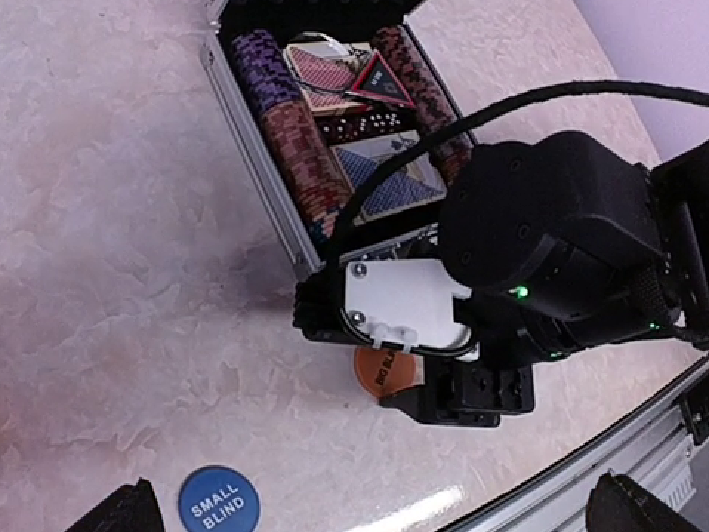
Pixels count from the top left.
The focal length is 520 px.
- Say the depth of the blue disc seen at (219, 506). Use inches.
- about 11.1 in
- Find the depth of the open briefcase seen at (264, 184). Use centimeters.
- about 36.2 cm
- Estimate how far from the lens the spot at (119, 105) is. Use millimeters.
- about 340 mm
